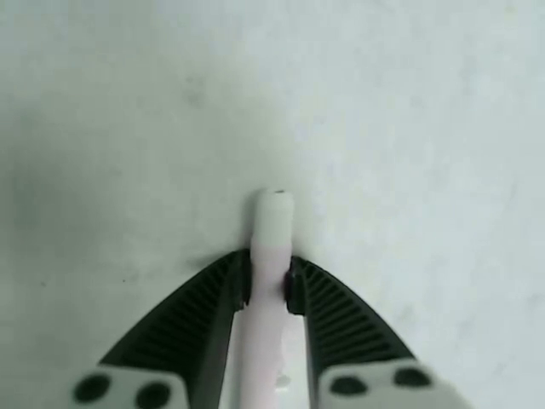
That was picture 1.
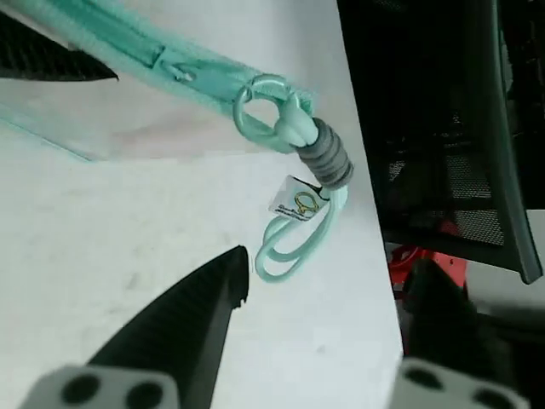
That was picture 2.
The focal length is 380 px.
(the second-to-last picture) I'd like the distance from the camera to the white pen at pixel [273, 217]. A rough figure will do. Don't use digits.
fourteen centimetres

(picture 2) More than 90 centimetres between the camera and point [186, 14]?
no

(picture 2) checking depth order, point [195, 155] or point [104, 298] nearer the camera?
point [104, 298]

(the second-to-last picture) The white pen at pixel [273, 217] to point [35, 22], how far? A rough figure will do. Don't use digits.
eleven centimetres

